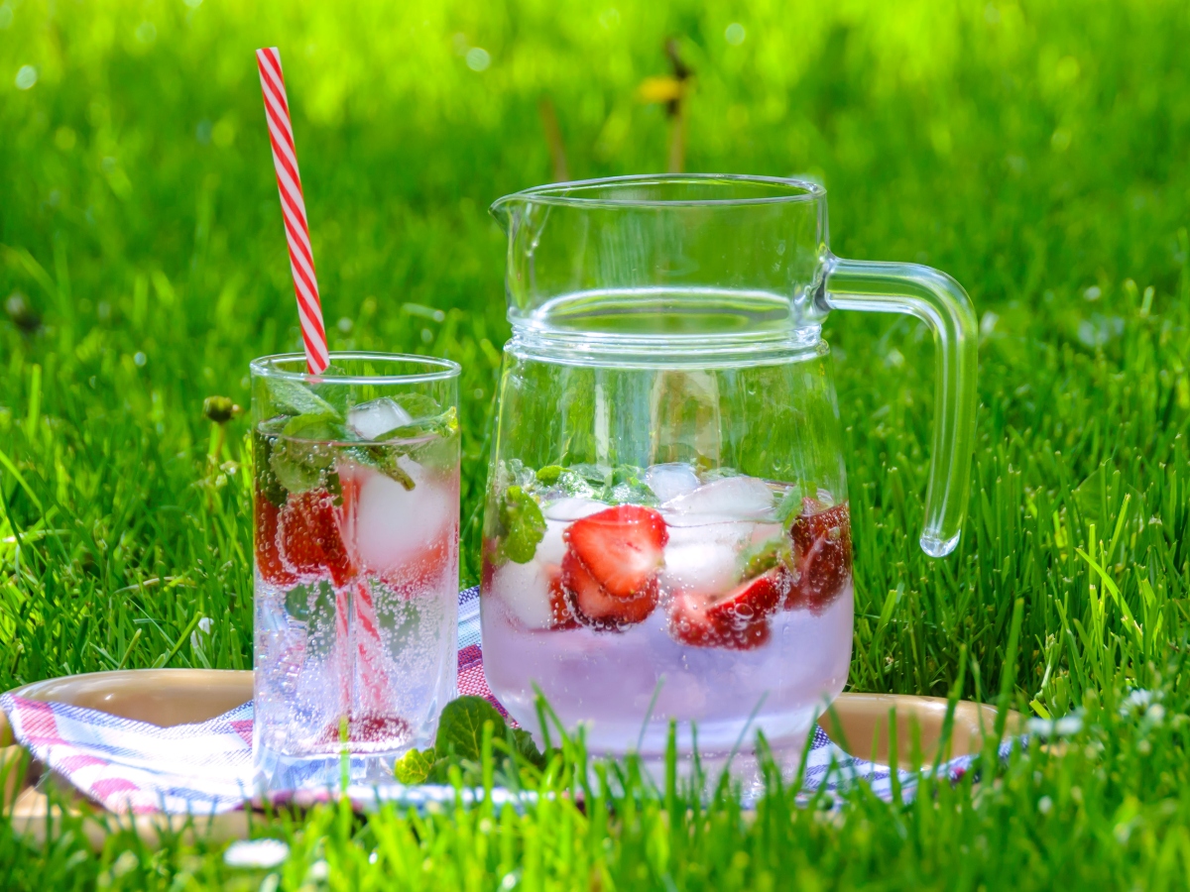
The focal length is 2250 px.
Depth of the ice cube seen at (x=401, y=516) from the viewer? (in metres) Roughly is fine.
It's 0.76 metres away.
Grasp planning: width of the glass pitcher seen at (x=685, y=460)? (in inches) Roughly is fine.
I'd estimate 6 inches.
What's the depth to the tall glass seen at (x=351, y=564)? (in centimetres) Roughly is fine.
Roughly 75 centimetres from the viewpoint.
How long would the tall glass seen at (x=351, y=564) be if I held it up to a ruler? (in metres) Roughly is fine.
Roughly 0.15 metres at its longest.
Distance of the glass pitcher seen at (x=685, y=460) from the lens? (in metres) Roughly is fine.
Maybe 0.75 metres.
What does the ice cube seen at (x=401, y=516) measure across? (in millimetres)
Probably around 37 millimetres.
